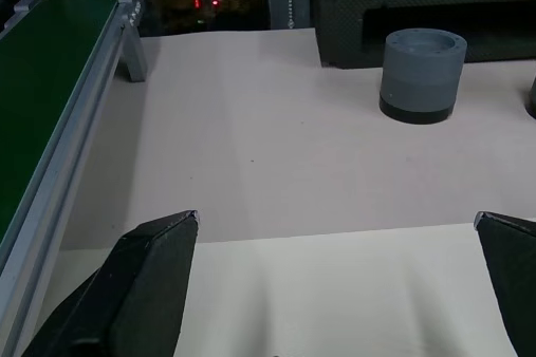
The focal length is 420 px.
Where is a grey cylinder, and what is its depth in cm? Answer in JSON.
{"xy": [423, 57], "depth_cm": 28.6}
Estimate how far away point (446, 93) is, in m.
0.302
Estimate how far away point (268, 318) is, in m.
0.182
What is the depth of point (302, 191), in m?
0.255
